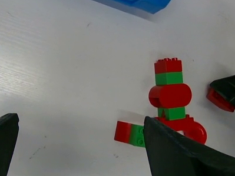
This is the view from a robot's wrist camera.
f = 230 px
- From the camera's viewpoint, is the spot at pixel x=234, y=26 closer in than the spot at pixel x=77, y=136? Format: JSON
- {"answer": false}
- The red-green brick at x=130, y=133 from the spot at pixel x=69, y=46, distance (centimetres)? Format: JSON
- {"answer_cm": 16.1}
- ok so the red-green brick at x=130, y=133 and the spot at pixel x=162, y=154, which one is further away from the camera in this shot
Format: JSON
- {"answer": "red-green brick at x=130, y=133"}
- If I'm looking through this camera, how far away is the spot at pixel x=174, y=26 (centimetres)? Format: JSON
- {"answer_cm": 42.8}
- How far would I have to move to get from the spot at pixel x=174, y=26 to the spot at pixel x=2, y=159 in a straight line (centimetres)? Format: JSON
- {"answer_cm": 38.0}
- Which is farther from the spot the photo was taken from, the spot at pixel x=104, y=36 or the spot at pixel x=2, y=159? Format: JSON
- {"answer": "spot at pixel x=104, y=36"}
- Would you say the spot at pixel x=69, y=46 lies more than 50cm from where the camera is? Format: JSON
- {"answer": false}
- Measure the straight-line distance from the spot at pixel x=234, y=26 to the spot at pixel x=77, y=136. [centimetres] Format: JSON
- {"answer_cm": 37.6}
